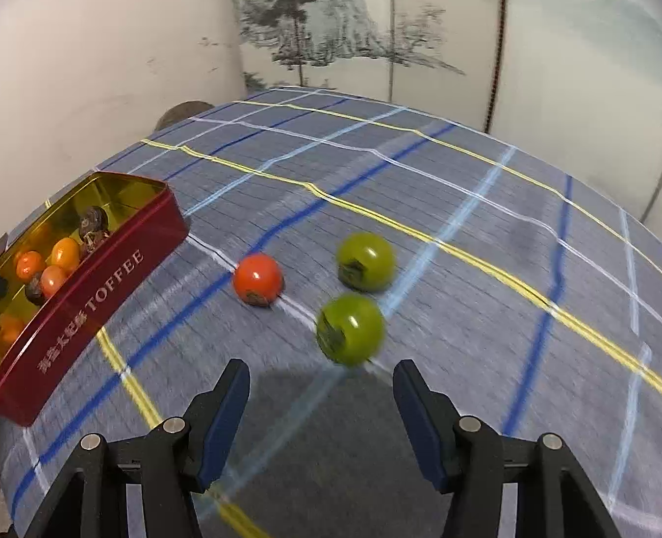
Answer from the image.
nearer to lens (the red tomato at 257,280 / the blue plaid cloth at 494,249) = red tomato
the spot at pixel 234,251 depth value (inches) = 9
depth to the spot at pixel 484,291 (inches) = 8
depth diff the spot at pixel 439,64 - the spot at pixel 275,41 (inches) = -18
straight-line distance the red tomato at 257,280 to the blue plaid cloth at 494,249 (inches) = 7
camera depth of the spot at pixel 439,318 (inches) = 7
